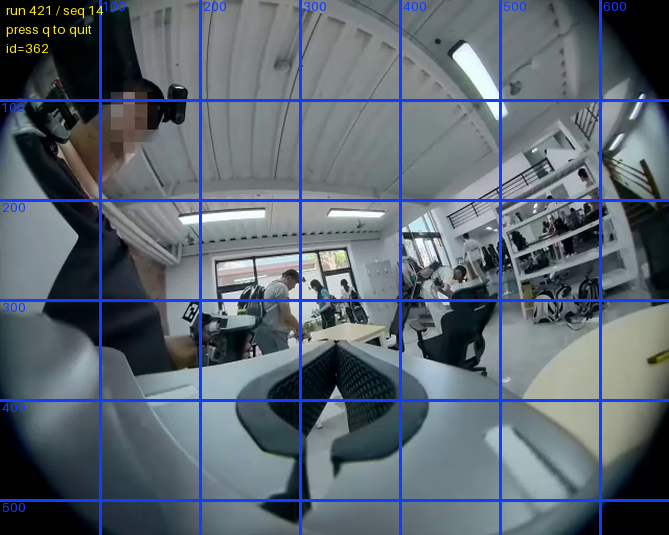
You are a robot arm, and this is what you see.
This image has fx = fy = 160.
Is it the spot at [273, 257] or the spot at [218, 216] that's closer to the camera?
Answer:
spot at [218, 216]
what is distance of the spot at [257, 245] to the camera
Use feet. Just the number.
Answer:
11.1
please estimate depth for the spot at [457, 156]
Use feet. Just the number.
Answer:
6.7
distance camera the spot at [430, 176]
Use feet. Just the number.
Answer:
8.4
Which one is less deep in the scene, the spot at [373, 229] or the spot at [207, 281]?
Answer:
spot at [207, 281]
